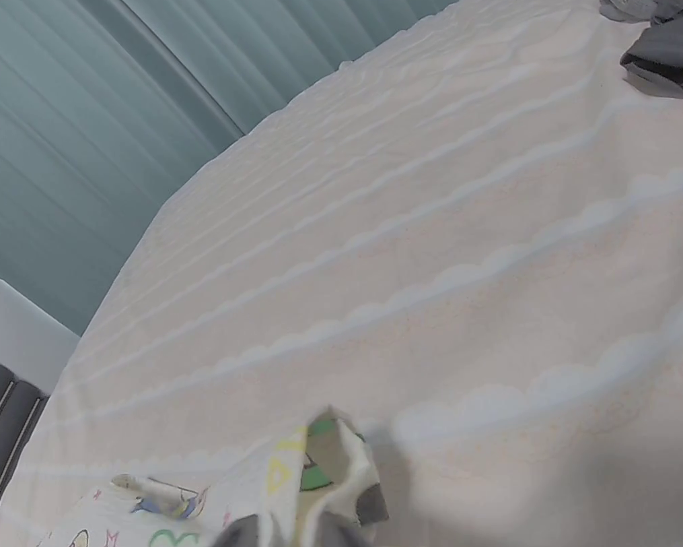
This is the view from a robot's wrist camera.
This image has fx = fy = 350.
The spot at (x=587, y=354) — depth (centimeters)? Digits only.
=> 12
The spot at (x=441, y=482) — depth (centimeters)? Digits only.
=> 12
The spot at (x=201, y=310) — depth (centimeters)? Digits only.
=> 34
The spot at (x=202, y=130) — depth (centimeters)? Digits only.
=> 128
The spot at (x=492, y=320) — depth (centimeters)? Digits only.
=> 16
The spot at (x=402, y=44) — depth (centimeters)? Digits only.
=> 74
What's the straight distance from the spot at (x=587, y=354) over to the spot at (x=201, y=310) (centimeters)? Digits only.
=> 32
At what distance from the camera does the spot at (x=536, y=129) appear (centimeters)? Digits only.
=> 24
